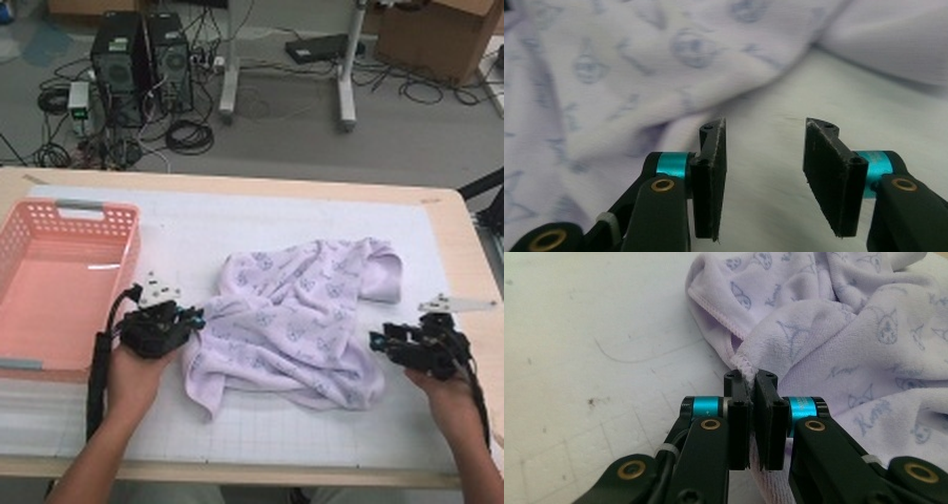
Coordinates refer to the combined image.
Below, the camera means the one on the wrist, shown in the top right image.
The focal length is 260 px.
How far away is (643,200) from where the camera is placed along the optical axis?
0.210 ft

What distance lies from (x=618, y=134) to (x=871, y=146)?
4.93 inches

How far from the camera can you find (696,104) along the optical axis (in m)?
0.14

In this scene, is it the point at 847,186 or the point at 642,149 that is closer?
the point at 847,186

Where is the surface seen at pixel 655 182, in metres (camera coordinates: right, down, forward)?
(-0.019, 0.015, 0.071)

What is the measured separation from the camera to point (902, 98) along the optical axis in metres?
0.13

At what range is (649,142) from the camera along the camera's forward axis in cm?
13.9

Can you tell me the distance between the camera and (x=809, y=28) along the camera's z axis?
16.3 centimetres

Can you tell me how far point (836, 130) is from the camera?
0.289 ft

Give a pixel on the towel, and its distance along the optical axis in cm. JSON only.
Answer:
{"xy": [633, 59], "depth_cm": 15.5}

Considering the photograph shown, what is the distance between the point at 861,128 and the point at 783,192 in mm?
52

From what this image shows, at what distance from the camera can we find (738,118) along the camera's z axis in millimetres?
154

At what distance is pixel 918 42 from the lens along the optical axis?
0.14m

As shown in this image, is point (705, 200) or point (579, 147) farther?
point (579, 147)

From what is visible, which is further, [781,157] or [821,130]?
[781,157]

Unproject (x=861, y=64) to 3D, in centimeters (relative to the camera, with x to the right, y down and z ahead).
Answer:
(8.0, -3.6, 15.1)

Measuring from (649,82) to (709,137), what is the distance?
0.07 meters

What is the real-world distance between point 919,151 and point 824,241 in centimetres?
6.2
